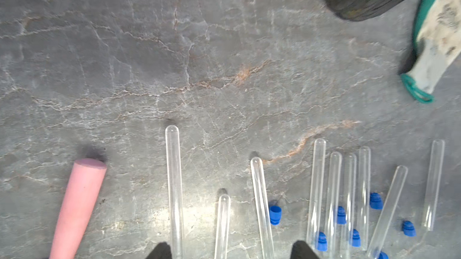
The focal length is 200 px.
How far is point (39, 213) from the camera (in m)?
0.185
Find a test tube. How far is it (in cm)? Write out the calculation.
Position in the image: (436, 156)
Edges: (427, 228), (439, 139)
Size in the image = sqrt((439 - 427)**2 + (228 - 139)**2) = 90 px
True size ~ 15.0 cm
Distance from the camera = focal length * true size / size in the image = 200 * 15.0 / 90 = 33.3 cm
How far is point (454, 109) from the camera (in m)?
0.341
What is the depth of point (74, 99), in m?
0.181
